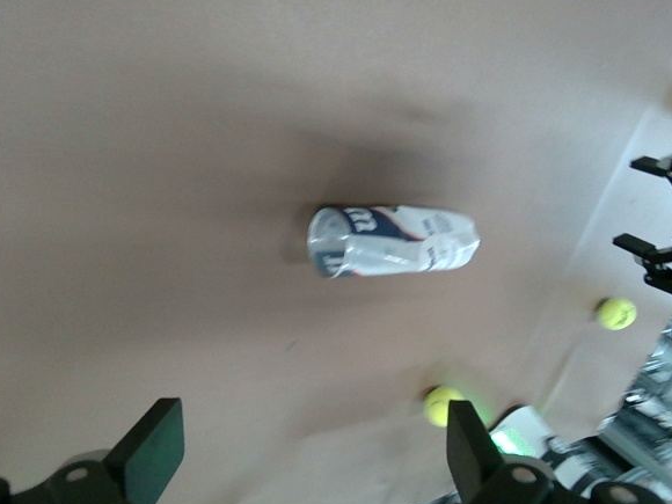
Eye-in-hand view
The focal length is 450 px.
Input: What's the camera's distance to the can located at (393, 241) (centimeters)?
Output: Its depth is about 50.1cm.
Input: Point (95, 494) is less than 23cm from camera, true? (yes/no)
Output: yes
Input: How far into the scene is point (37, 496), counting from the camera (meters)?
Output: Depth: 0.104m.
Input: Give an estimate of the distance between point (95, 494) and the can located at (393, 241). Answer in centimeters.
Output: Looks like 42.5cm.
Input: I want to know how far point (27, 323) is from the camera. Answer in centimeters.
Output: Its depth is about 39.9cm.
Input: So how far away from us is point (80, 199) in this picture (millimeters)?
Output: It's roughly 375mm from the lens.
